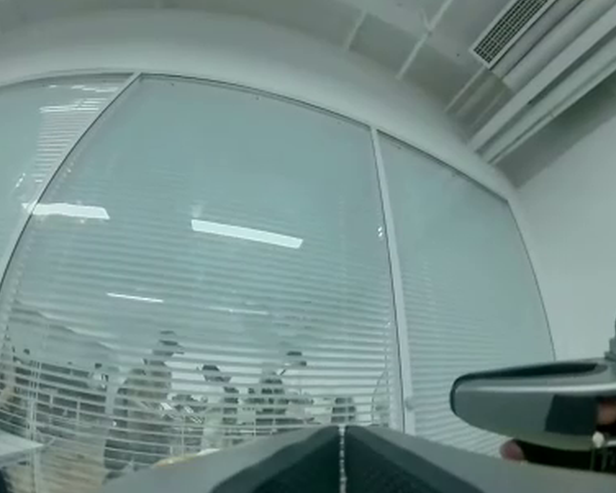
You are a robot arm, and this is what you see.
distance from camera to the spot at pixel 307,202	77.9 centimeters
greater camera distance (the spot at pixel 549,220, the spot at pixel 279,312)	the spot at pixel 549,220
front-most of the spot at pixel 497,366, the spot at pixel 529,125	the spot at pixel 497,366
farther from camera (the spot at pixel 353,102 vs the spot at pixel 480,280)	the spot at pixel 353,102
